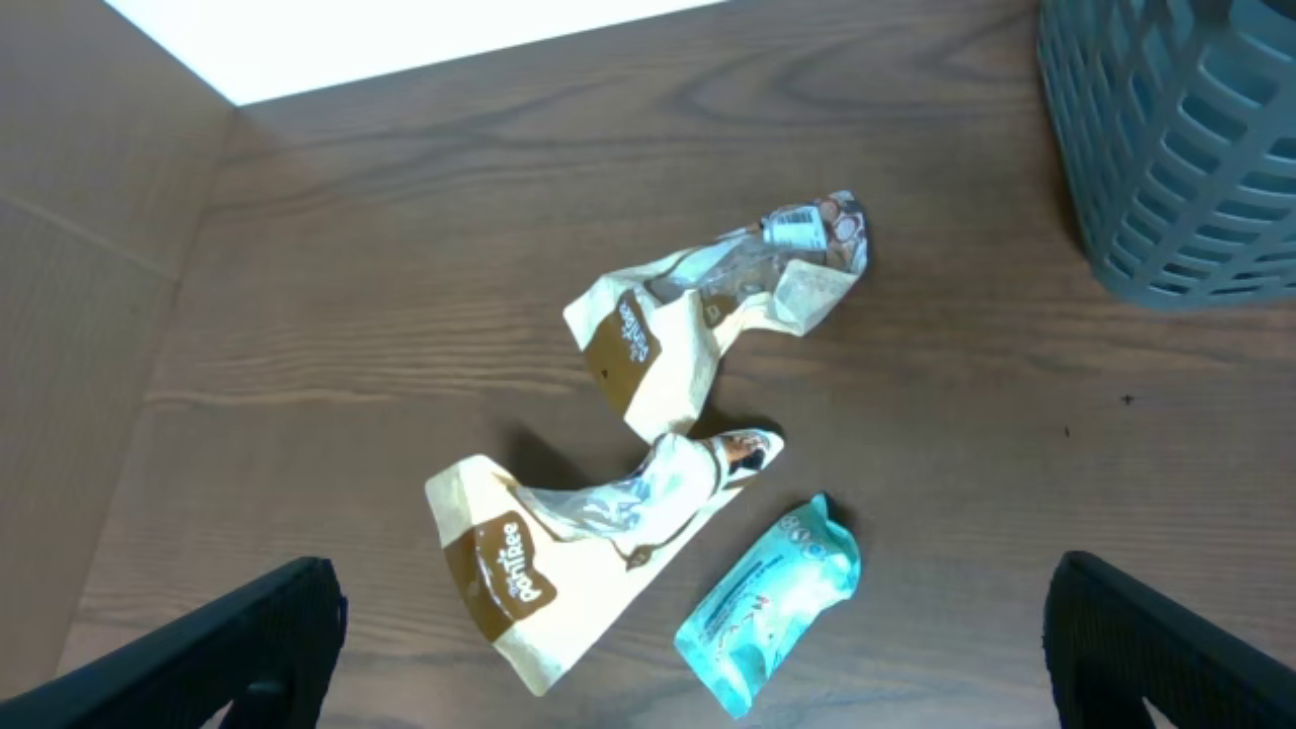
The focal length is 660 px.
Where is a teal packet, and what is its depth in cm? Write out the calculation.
Location: (794, 576)
Edge pixels: (703, 679), (840, 527)
Size in pixels = √((840 - 703)² + (679 - 527)²) = 205 px
Actual size ≈ 11.3 cm
Distance from the camera = focal length × actual size / size in pixels = 660 × 11.3 / 205 = 36.4 cm
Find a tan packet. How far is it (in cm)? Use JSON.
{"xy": [659, 316], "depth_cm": 42.0}
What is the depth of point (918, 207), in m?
0.453
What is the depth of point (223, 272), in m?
0.647
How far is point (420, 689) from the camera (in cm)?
44.6
